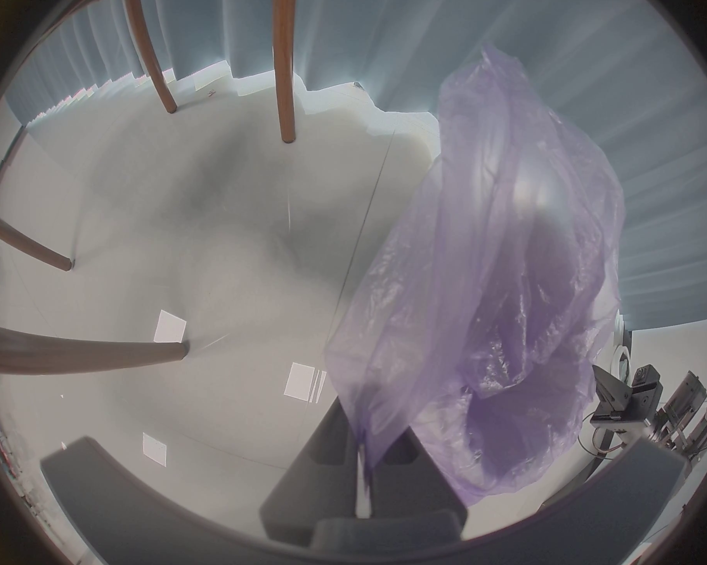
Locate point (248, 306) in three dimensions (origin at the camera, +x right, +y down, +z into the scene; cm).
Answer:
(-15.8, 3.6, 28.3)

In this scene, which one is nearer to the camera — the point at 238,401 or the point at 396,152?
the point at 238,401

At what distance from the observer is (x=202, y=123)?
0.997 ft

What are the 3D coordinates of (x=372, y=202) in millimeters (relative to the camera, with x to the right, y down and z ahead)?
(35, -148, 354)

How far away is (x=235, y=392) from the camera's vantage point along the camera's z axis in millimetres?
252

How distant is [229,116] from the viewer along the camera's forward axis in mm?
320

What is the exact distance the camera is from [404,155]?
1.291ft

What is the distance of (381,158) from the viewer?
1.239ft

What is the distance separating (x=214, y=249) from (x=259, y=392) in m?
0.233

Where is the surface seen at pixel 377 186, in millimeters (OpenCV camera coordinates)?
(46, -184, 362)

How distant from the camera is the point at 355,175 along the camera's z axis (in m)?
0.356

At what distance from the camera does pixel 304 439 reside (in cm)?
26.2

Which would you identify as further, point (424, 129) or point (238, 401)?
point (424, 129)

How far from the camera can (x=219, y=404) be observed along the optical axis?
24.1 centimetres

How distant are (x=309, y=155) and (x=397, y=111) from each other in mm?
238

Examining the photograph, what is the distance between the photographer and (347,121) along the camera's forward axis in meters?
0.378

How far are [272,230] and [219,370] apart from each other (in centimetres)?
23.2

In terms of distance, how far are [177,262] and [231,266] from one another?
100mm

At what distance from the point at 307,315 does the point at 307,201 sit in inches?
7.50

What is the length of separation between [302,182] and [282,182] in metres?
0.036

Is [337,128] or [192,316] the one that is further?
[337,128]
